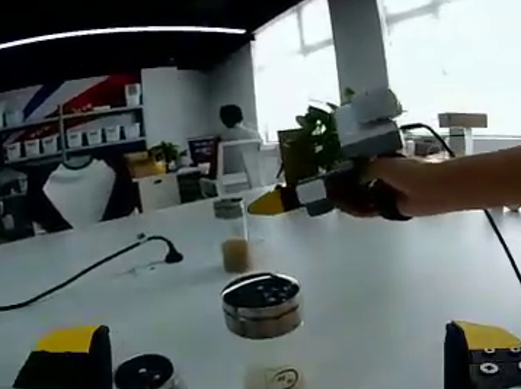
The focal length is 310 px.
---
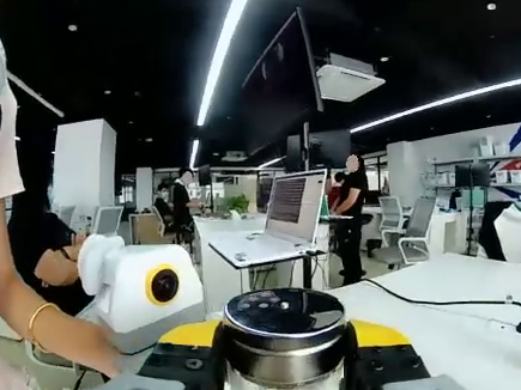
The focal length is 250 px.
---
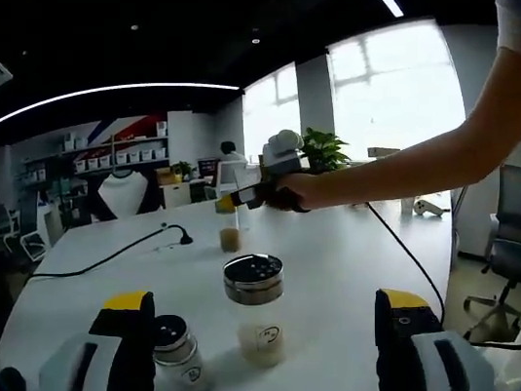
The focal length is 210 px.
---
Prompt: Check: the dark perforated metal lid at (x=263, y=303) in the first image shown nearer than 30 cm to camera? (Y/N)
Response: Y.

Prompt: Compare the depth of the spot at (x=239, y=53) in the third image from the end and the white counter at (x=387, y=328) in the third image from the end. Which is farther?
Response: The spot at (x=239, y=53) in the third image from the end.

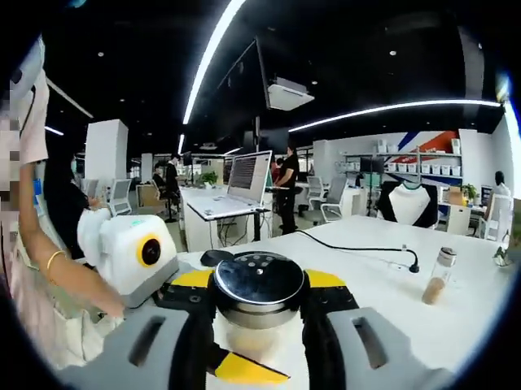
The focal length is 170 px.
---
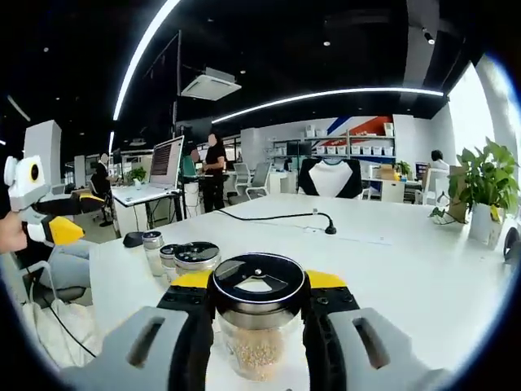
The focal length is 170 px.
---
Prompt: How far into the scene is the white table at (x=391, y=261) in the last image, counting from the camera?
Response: Around 28.2 cm.

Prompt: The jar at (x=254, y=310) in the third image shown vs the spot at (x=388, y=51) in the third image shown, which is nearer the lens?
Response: The jar at (x=254, y=310) in the third image shown.

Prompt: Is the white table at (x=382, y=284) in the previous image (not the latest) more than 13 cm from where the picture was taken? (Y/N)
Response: Y.

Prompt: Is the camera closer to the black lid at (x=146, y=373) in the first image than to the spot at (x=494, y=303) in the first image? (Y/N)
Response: Y.

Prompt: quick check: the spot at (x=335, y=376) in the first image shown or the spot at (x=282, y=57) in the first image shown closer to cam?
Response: The spot at (x=335, y=376) in the first image shown.

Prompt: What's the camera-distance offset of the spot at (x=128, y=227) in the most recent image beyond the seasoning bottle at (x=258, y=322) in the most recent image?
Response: Around 145.5 cm.

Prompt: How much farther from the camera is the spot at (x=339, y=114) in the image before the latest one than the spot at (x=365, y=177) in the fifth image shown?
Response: 100.1 cm.

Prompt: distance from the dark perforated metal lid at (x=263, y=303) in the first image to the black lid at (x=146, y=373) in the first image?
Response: Around 8.9 cm.

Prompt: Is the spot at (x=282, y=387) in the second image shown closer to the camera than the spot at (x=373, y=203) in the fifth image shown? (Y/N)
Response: Y.

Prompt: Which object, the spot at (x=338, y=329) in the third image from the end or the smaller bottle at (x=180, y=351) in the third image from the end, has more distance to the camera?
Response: The spot at (x=338, y=329) in the third image from the end.

